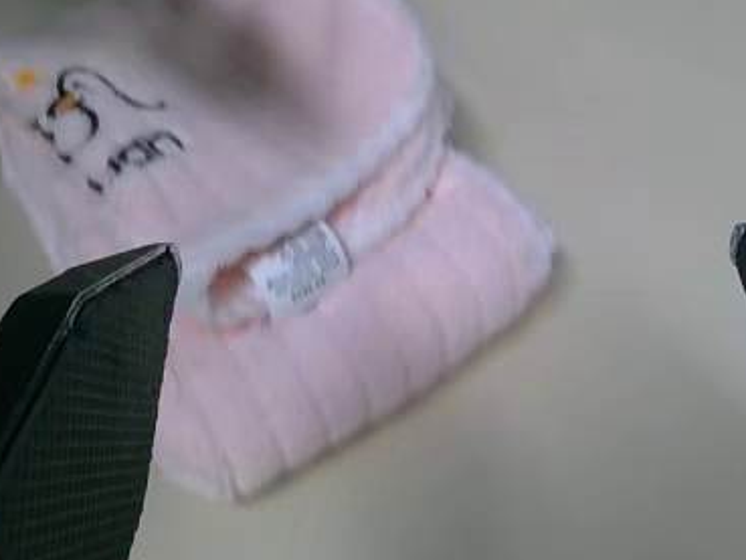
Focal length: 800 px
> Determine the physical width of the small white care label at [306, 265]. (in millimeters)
19mm.
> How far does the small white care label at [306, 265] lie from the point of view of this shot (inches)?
9.1in.
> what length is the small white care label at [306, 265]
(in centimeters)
2.8cm.
